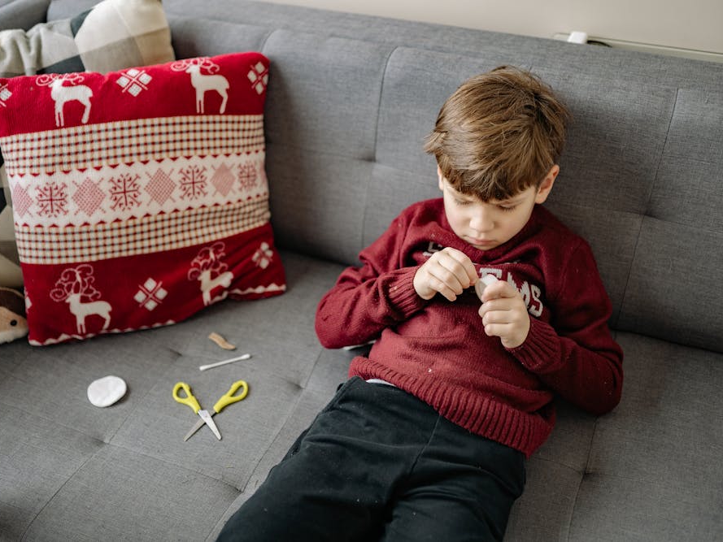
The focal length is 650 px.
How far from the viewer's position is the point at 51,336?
4.49ft

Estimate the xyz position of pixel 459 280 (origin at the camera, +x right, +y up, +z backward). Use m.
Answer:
(0.16, -0.02, -1.06)

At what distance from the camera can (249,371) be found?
1325 millimetres

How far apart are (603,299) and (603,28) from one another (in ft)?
2.26

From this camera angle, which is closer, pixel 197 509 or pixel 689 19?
pixel 197 509

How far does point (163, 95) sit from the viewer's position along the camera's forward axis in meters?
1.34

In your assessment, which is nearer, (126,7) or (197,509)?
(197,509)

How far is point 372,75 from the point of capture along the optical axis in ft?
4.49

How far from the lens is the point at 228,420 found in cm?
123

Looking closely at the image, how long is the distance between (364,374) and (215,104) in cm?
66

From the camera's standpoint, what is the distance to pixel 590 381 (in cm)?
114

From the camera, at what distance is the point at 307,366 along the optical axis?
1.34 metres

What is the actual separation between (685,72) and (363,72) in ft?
2.07

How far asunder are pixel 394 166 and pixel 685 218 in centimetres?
59

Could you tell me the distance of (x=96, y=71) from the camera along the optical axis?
1429mm

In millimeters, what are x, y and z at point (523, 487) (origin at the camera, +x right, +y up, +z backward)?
(267, -358, -1070)

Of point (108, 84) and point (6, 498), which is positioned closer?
point (6, 498)

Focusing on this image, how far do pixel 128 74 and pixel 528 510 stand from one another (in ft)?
3.72

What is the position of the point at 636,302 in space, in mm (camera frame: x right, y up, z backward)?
(561, -65, -1323)

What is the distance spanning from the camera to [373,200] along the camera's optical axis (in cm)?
146

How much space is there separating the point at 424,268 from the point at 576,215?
379 mm
